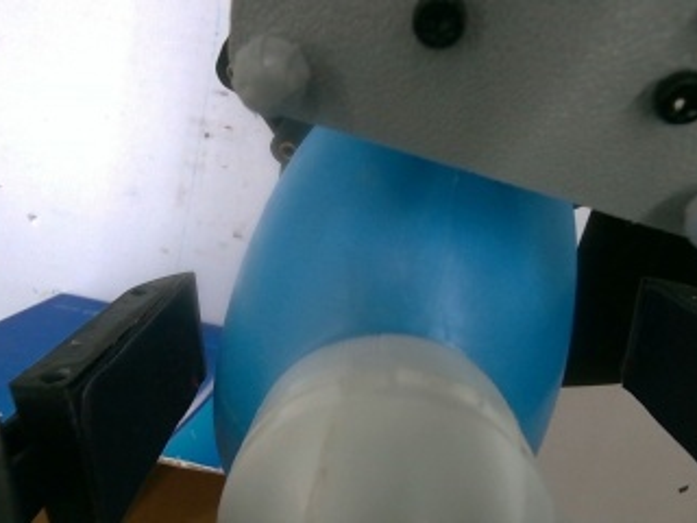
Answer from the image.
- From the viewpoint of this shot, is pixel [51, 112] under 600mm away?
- yes
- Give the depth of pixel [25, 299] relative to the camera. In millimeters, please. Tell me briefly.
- Looks like 383mm.
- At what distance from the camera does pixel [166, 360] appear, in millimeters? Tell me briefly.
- Somewhere near 102mm.
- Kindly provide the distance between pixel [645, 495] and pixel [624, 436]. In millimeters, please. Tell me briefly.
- Approximately 73mm.
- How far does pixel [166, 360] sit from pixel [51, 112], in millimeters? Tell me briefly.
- It comes to 329mm.
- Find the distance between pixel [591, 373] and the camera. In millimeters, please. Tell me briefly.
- I'd estimate 464mm.
